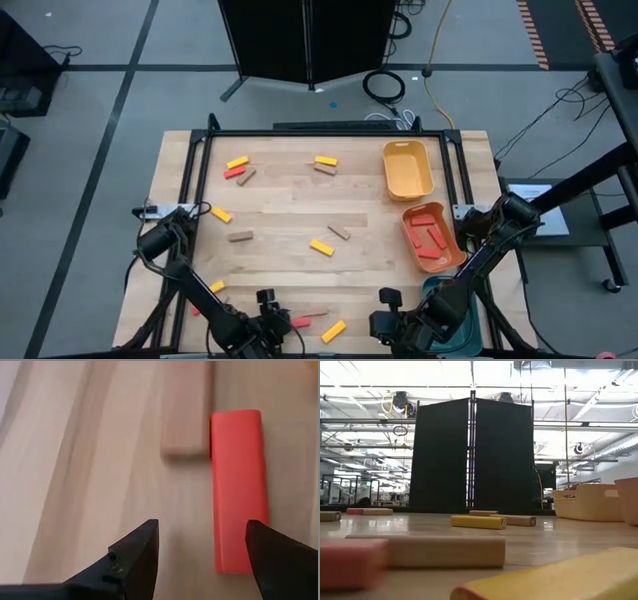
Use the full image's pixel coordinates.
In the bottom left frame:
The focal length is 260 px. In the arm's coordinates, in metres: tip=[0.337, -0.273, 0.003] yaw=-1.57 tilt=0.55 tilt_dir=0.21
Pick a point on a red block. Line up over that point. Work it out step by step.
Red block: at (239, 487)
Spot straight below the gripper: (206, 536)
Error right in the image ≈ 0.016 m
Error up in the image ≈ 0.021 m
Image right, in the arm's axes = (cos(yaw), sin(yaw)) = (cos(-1.57), sin(-1.57)) = (0.001, -1.000)
Image up, in the arm's axes = (-sin(yaw), cos(yaw)) = (1.000, 0.001)
Move = error right × image right + error up × image up = 0.016 × (0.001, -1.000) + 0.021 × (1.000, 0.001) = (0.021, -0.016) m
Goal = tip + move = (0.337, -0.273) + (0.021, -0.016) = (0.358, -0.289) m
Length of the move = √(0.021² + (-0.016)²) = 0.026 m
Already lined up (within 0.02 m)? 0.026 ≥ 0.02, so no
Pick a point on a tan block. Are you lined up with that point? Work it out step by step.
Tan block: at (188, 396)
Spot straight below the gripper: (206, 536)
Error right in the image ≈ -0.007 m
Error up in the image ≈ 0.072 m
Image right, in the arm's axes = (cos(yaw), sin(yaw)) = (cos(-1.57), sin(-1.57)) = (0.001, -1.000)
Image up, in the arm's axes = (-sin(yaw), cos(yaw)) = (1.000, 0.001)
Move = error right × image right + error up × image up = -0.007 × (0.001, -1.000) + 0.072 × (1.000, 0.001) = (0.072, 0.007) m
Goal = tip + move = (0.337, -0.273) + (0.072, 0.007) = (0.409, -0.266) m
Length of the move = √(0.072² + 0.007²) = 0.072 m
Lined up (within 0.02 m)? 0.072 ≥ 0.02, so no
